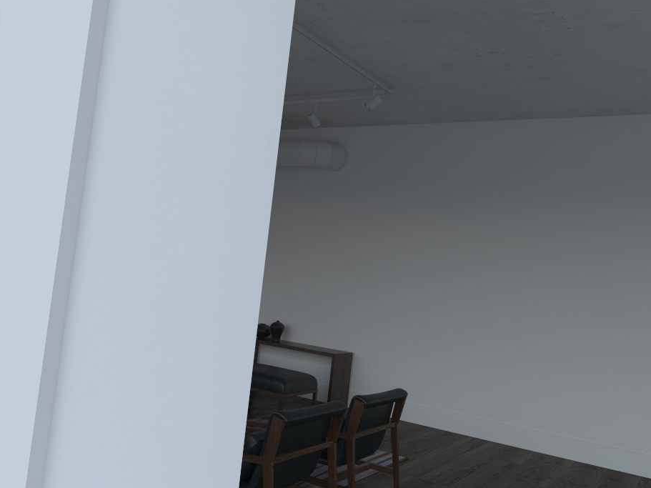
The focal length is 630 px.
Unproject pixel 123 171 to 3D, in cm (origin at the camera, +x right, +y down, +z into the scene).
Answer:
(-24, -9, 76)

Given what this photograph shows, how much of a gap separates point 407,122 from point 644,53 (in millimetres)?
2904

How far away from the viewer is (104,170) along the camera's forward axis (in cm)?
74

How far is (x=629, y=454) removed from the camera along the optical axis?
18.2 ft

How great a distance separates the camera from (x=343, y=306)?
7.28m

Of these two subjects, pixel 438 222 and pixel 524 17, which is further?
pixel 438 222

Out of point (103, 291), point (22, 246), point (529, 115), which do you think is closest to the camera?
point (103, 291)

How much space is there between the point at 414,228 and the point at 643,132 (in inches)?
94.7

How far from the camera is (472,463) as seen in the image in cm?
533

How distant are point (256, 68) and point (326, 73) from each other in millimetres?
4848

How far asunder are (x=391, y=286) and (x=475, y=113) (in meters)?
2.05

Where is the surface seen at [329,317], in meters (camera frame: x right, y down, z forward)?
(0.05, 0.85, 7.36)

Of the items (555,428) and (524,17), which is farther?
(555,428)

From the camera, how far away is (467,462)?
534cm

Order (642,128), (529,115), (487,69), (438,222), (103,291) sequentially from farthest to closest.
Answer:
(438,222), (529,115), (642,128), (487,69), (103,291)

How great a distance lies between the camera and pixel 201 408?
90cm

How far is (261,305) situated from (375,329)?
5.31 ft

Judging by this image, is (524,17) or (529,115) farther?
(529,115)

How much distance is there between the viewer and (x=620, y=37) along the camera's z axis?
4211mm

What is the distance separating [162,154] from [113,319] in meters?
0.21

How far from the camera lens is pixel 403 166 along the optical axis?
706 cm

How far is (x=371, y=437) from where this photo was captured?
14.1 ft

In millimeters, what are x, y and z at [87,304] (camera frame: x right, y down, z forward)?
(-274, 70, 733)
